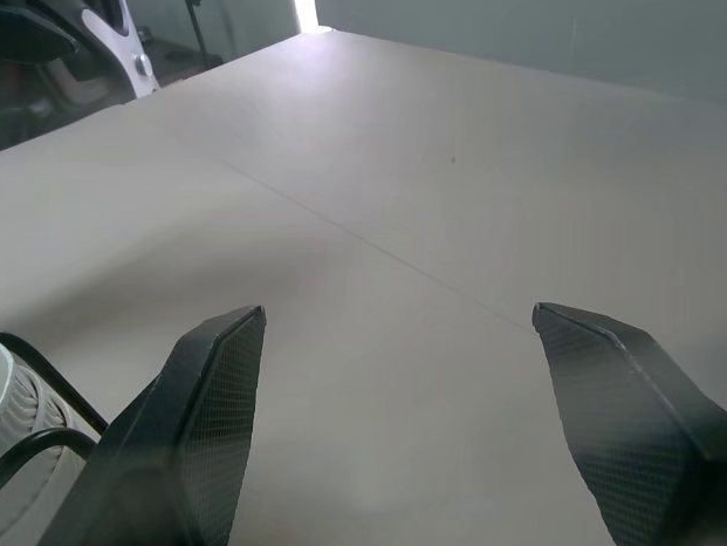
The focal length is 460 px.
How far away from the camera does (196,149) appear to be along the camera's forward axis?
1.818 feet

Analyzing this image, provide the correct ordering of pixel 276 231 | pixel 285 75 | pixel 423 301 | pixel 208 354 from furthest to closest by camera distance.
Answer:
pixel 285 75 → pixel 276 231 → pixel 423 301 → pixel 208 354

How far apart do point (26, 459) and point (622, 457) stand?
17.9cm

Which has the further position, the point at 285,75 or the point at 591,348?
the point at 285,75

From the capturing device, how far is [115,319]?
348 millimetres

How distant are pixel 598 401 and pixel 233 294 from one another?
308 millimetres

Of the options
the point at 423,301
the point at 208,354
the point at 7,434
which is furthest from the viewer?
the point at 423,301

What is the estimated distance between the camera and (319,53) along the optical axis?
0.787 metres

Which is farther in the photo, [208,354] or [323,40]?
[323,40]

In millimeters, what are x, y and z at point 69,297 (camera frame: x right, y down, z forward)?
(-243, 20, 374)

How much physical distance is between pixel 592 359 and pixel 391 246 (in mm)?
300

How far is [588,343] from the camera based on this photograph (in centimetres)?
8.1

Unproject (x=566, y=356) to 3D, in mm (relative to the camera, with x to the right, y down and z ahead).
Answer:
(39, 16, 89)

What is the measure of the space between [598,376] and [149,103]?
30.30 inches

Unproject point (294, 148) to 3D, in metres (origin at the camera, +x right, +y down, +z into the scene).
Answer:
(-0.079, -0.143, 0.528)

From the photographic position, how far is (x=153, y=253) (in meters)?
0.406

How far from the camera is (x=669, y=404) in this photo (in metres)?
0.063

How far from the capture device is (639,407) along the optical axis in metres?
0.068

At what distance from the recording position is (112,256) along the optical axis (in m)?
0.409

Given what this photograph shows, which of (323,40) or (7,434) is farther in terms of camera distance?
(323,40)

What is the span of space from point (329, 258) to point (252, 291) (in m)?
0.067

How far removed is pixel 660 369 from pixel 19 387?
0.198 metres

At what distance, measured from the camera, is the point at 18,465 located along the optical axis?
15.0 centimetres
